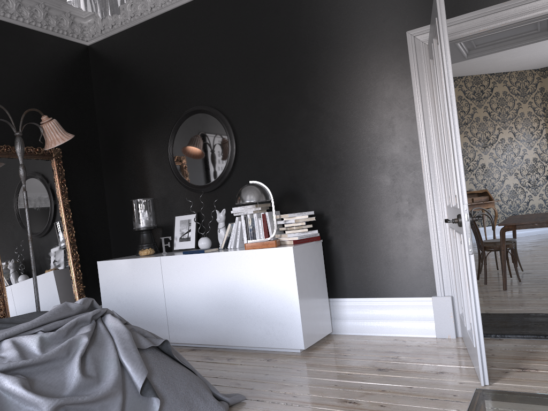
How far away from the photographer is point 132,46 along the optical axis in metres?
5.52

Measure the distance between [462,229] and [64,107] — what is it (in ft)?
15.3

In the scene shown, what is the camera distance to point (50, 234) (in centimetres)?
510

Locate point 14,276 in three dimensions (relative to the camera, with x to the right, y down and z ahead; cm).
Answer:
(-256, 61, 469)

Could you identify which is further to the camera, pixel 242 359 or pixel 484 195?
pixel 484 195

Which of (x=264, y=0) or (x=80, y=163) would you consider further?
(x=80, y=163)

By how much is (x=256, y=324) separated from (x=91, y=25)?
4.22 m

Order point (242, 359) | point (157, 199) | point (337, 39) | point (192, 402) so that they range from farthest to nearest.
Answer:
point (157, 199)
point (337, 39)
point (242, 359)
point (192, 402)

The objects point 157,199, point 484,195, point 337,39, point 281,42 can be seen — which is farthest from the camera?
point 484,195

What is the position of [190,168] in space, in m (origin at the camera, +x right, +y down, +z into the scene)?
(-0.90, -0.50, 5.14)

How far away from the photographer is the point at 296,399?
294 cm

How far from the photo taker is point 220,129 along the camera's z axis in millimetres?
4911

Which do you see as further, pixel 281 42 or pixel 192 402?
pixel 281 42

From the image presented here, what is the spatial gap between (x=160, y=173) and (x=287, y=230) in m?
1.95

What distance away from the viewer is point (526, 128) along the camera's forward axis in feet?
36.8

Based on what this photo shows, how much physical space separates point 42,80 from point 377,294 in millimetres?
4303

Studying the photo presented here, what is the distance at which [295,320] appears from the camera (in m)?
3.86

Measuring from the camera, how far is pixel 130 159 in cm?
565

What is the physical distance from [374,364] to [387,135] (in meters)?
1.89

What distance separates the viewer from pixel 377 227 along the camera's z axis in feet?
13.6

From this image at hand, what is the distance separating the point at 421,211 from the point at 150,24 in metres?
3.67

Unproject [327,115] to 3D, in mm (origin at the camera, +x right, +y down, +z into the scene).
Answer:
(490, -908, 4324)

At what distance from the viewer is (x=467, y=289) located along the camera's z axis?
290 cm
